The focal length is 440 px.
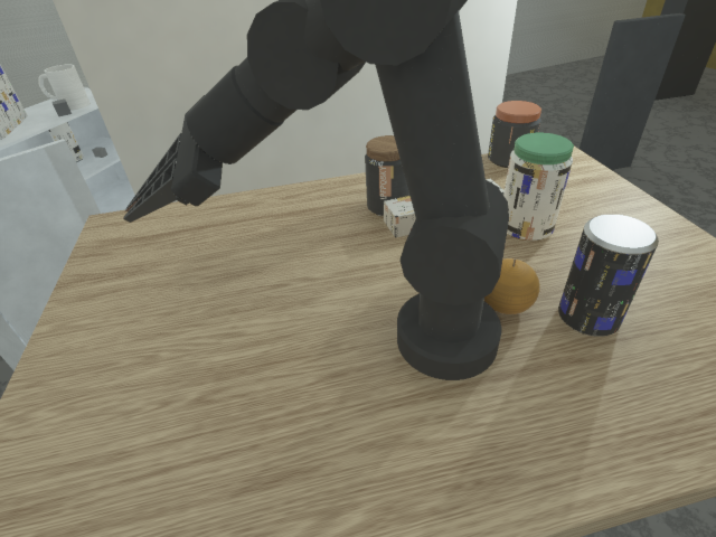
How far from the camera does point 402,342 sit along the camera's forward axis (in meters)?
0.463

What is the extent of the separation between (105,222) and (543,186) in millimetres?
684

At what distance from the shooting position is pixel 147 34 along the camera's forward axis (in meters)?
0.863

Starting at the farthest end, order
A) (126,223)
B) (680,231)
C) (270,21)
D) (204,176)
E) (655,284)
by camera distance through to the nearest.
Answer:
(126,223), (680,231), (655,284), (204,176), (270,21)

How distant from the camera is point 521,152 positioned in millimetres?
565

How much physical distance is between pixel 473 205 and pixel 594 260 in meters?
0.166

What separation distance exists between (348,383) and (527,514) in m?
0.195

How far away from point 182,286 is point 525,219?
476 mm

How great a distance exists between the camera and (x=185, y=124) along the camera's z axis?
48.9 cm

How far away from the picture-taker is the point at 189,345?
510 mm

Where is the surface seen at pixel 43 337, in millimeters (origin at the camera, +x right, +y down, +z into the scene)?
(-382, 83, 534)

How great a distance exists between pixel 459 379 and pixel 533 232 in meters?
0.273

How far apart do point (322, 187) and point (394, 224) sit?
0.204m

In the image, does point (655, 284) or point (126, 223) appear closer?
point (655, 284)

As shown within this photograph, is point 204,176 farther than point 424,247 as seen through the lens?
Yes

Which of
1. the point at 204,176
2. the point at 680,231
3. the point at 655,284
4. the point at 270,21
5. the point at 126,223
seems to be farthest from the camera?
the point at 126,223

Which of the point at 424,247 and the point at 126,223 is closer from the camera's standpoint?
the point at 424,247

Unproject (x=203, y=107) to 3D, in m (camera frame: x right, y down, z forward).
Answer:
(-0.149, -0.155, 0.424)

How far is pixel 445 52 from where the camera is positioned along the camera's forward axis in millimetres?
292

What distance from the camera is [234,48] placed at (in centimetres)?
91.2

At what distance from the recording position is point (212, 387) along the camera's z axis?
462 millimetres

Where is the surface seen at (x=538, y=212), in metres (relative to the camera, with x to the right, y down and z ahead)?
(0.244, -0.076, 0.594)

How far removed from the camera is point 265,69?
378 mm
